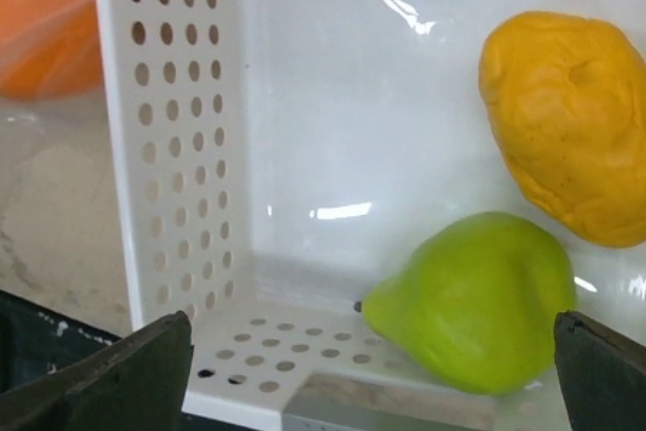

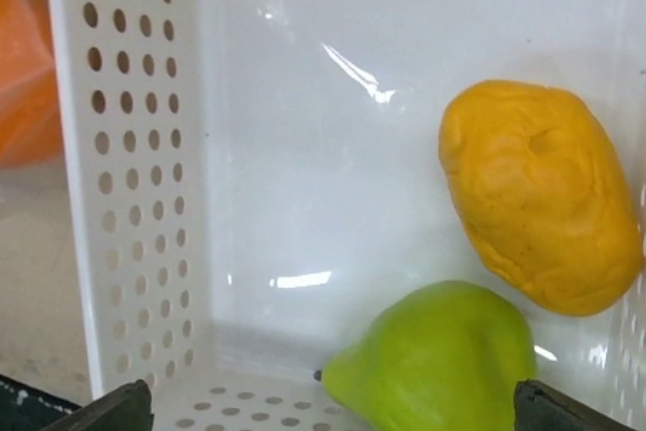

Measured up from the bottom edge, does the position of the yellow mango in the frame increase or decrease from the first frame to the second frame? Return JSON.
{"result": "decrease"}
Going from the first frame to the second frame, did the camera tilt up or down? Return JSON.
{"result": "up"}
